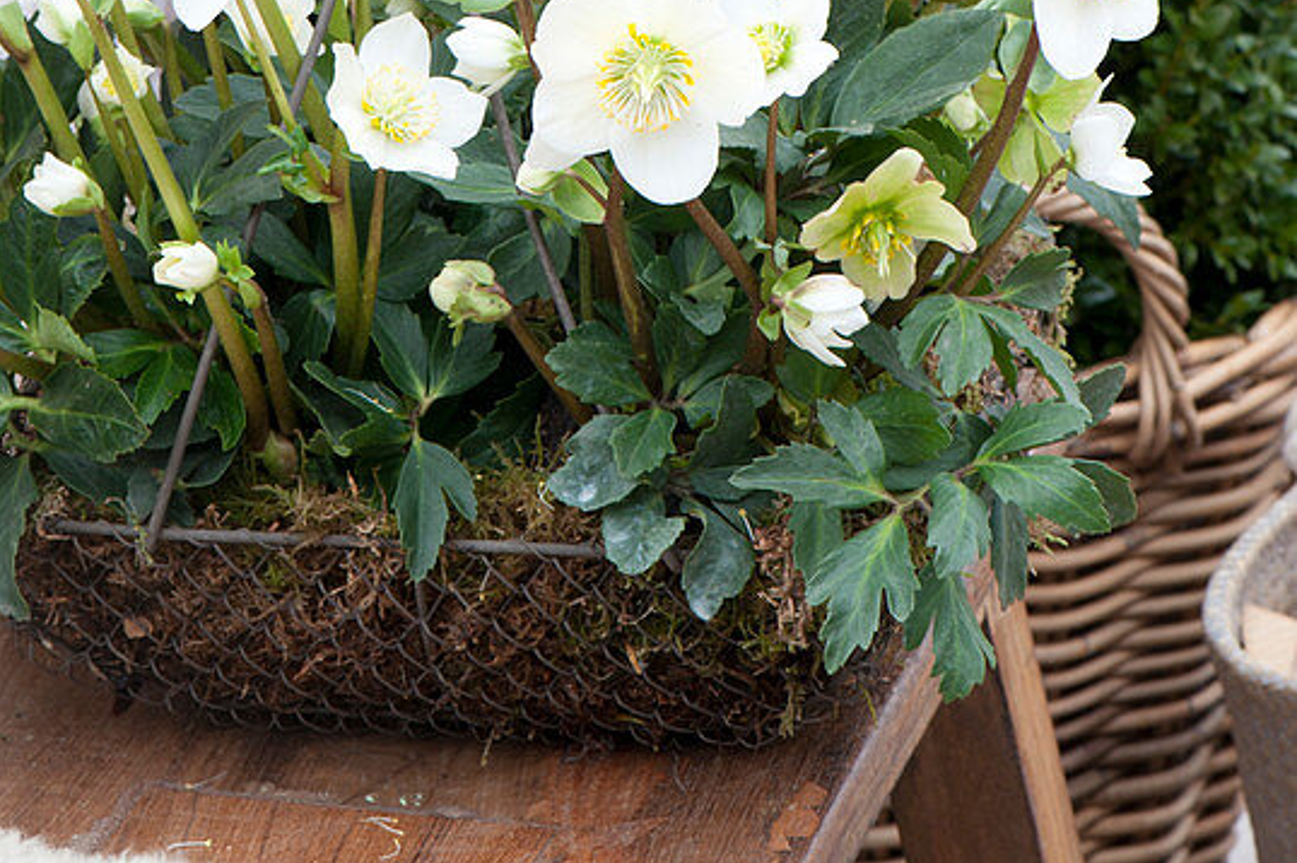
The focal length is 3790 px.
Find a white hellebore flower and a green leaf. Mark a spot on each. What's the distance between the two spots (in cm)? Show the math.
White hellebore flower: pixel (640, 71), depth ≈ 116.2 cm
Green leaf: pixel (912, 71), depth ≈ 124.3 cm
Difference in the image plane ≈ 9.5 cm
Depth difference = 124.3 − 116.2 = 8.1 cm
Total distance = √(difference in the image plane² + depth difference²) = √(9.5² + 8.1²) = 12.5 cm
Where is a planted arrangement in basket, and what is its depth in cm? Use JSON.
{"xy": [488, 78], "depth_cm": 123.9}
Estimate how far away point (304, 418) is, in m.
1.336
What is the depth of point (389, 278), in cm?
131.5
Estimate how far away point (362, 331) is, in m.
1.309
